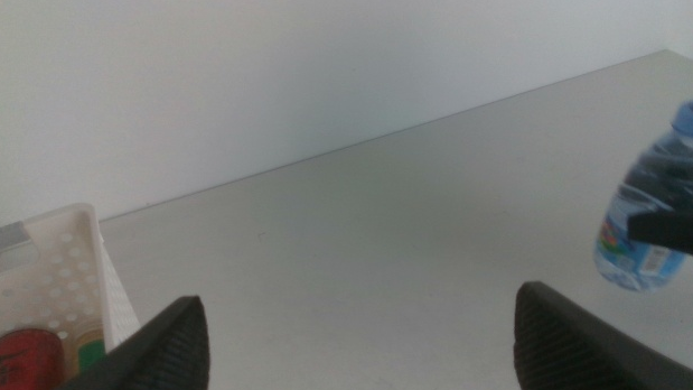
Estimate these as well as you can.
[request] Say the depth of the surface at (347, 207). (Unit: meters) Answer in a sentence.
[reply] Relative to the camera, the surface at (347, 207) sits at a depth of 0.596 m.
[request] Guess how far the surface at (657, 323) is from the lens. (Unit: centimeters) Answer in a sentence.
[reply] The estimated depth of the surface at (657, 323) from the camera is 42.8 cm.
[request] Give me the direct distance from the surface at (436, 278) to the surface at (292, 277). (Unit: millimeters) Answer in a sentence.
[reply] In the real scene, the surface at (436, 278) and the surface at (292, 277) are separated by 145 mm, point to point.
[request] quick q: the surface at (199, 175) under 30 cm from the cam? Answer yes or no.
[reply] no
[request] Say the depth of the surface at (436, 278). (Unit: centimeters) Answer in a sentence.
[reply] Measured from the camera, the surface at (436, 278) is 49.7 cm away.
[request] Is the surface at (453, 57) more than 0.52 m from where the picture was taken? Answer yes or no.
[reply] yes
